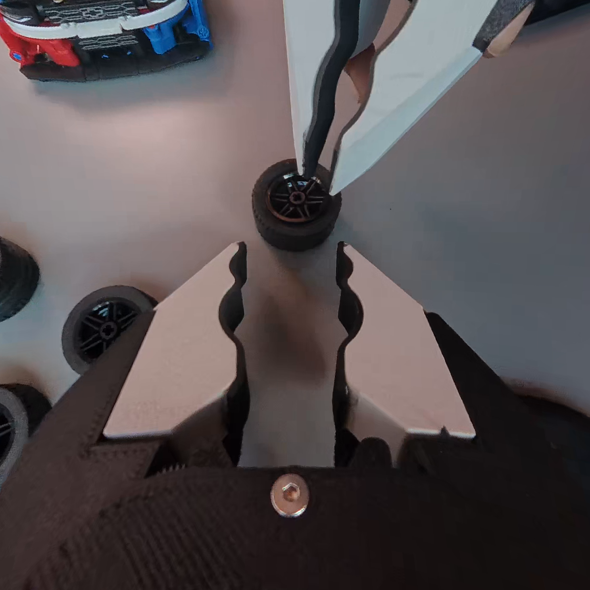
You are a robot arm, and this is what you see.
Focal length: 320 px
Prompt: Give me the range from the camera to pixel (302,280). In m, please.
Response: Estimated at 0.164 meters.

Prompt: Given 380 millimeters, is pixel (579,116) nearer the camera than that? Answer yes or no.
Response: yes

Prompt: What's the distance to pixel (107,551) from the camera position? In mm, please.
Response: Around 46 millimeters.

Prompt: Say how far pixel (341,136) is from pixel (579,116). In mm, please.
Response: 190 millimeters

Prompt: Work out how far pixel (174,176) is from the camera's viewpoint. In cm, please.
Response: It's 17.9 centimeters away.

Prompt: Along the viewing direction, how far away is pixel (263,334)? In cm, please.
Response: Around 15.7 centimeters.

